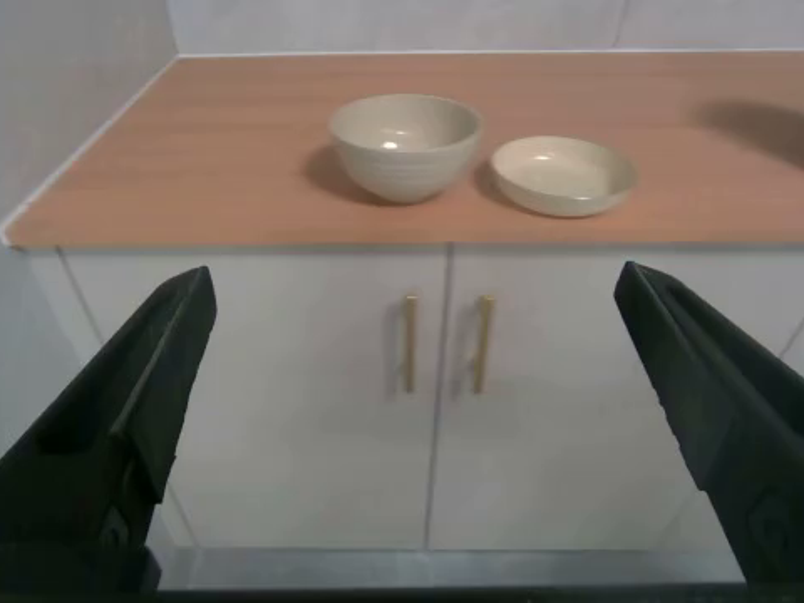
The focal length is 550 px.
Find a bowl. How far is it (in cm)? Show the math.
Location: (565, 176)
Opposite edges: (493, 169), (633, 184)
Size in the image = sqrt((633 - 493)^2 + (184 - 169)^2) = 141 px
Actual size ≈ 13.6 cm
Distance from the camera = focal length * actual size / size in the image = 550 * 13.6 / 141 = 53.0 cm
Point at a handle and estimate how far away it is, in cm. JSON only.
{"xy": [486, 302], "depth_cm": 55.5}
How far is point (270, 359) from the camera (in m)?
0.620
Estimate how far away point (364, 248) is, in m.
0.518
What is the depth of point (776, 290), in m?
0.564
